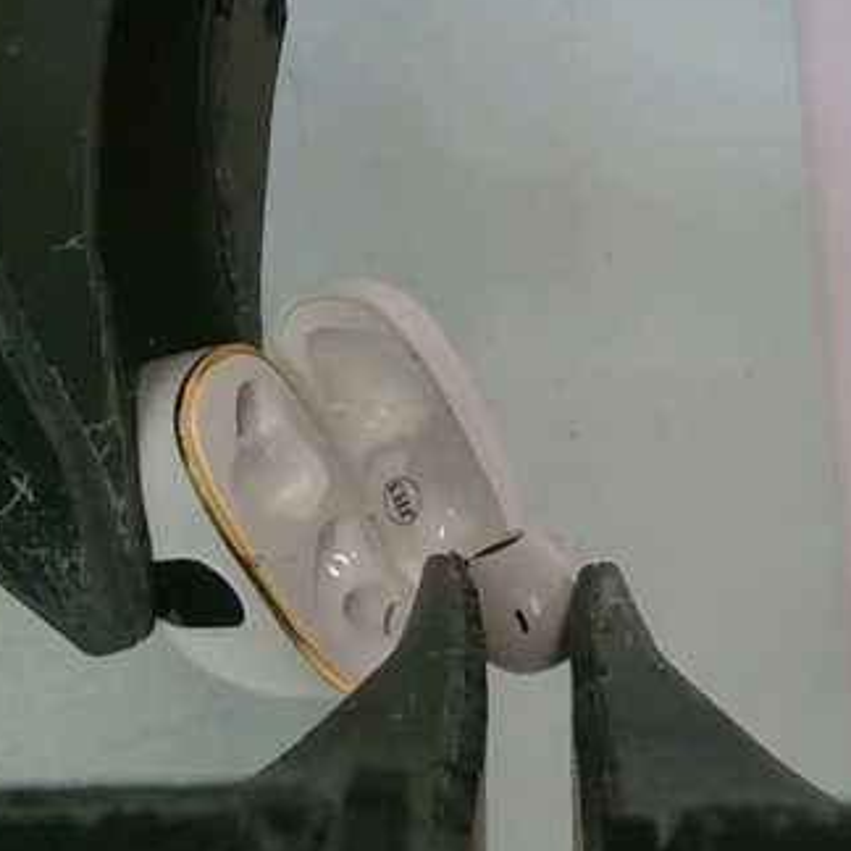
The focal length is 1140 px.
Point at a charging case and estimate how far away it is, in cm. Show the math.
Location: (321, 460)
Edges: (165, 564), (490, 421)
Size in the image = sqrt((490 - 165)**2 + (564 - 421)**2) = 355 px
Real size ~ 4.7 cm
Distance from the camera = focal length * real size / size in the image = 1140 * 4.7 / 355 = 15.1 cm
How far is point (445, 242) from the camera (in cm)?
50.3
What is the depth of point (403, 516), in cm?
15.9
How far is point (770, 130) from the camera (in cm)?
70.1
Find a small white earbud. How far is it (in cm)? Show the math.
Location: (523, 579)
Edges: (513, 535), (541, 668)
Size in the image = sqrt((541 - 513)**2 + (668 - 535)**2) = 136 px
Real size ~ 1.7 cm
Distance from the camera = focal length * real size / size in the image = 1140 * 1.7 / 136 = 14.2 cm
